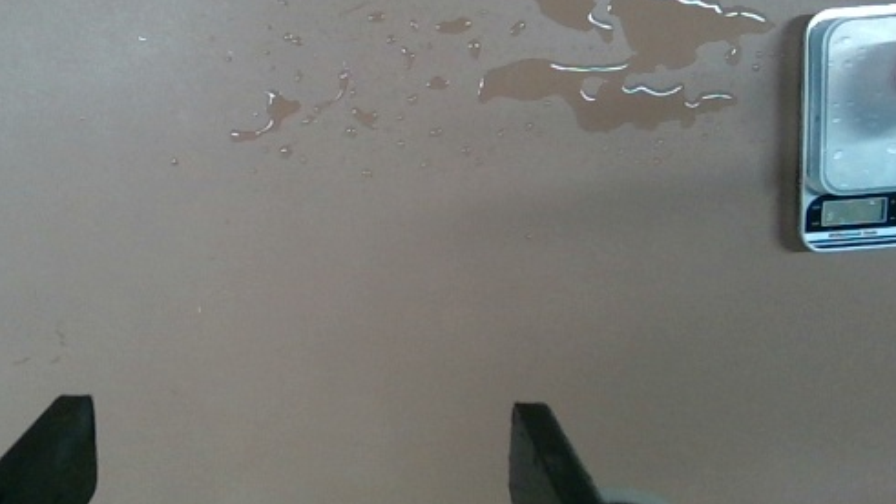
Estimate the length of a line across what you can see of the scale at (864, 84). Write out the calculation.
Actual size ≈ 20.0 cm
Edges: (863, 8), (863, 247)
Size in the image = 247 - 8 = 239 px
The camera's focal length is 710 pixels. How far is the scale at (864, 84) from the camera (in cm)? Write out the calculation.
Distance from the camera = focal length · actual size / size in the image = 710 · 20.0 / 239 = 59.4 cm
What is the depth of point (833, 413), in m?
0.646
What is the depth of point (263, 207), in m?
0.615
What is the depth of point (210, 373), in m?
0.639
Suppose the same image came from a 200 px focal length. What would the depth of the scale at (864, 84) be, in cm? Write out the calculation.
Distance from the camera = focal length · actual size / size in the image = 200 · 20.0 / 239 = 16.7 cm
